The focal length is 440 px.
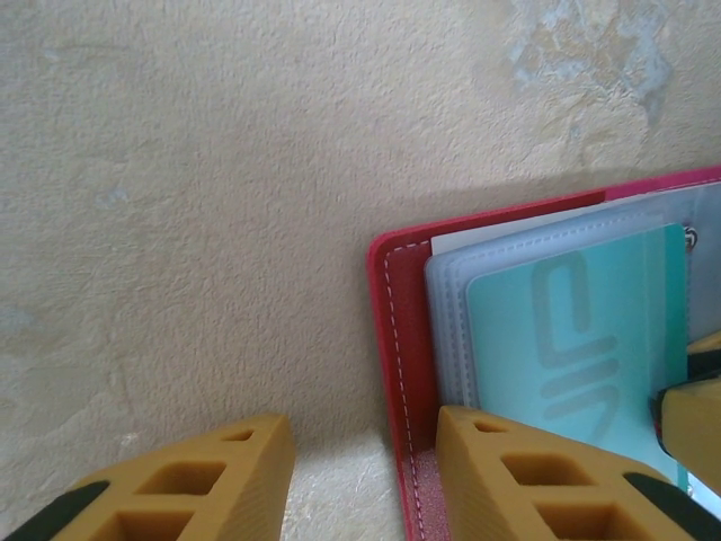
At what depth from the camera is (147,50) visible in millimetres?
75

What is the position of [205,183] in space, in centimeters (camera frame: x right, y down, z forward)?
(-2.8, -1.6, 8.1)

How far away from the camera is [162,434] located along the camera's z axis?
0.289 feet

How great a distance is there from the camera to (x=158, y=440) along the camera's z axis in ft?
0.289

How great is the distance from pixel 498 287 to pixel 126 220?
7.0 centimetres

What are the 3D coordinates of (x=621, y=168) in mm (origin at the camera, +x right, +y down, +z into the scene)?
(62, -23, 102)

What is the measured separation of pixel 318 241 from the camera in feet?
0.290

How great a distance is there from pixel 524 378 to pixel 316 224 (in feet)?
0.172

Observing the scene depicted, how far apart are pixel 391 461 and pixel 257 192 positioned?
68mm

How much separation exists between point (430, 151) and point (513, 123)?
0.020 m

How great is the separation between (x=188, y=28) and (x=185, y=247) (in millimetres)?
39

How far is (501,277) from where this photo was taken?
8.3 cm

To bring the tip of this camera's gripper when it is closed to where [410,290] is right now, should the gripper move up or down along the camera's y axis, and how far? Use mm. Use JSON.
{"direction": "up", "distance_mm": 30}

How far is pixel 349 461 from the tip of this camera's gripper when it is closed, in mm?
12

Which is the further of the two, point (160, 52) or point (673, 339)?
point (673, 339)

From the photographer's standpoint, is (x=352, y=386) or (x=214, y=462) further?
(x=352, y=386)

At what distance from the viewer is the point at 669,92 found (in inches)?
4.01

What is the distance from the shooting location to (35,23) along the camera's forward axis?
0.232 feet

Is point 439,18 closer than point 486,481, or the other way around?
point 486,481

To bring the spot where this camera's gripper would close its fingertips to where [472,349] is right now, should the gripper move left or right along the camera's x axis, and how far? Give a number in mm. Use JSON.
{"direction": "right", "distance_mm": 22}

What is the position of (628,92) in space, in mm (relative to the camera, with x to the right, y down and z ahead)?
(62, -40, 99)

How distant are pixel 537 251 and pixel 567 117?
0.034 m

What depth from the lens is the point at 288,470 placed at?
9.2 cm

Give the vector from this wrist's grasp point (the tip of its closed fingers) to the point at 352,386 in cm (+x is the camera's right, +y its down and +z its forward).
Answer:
(-0.2, -0.8, 0.2)

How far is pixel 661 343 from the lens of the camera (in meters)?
0.098
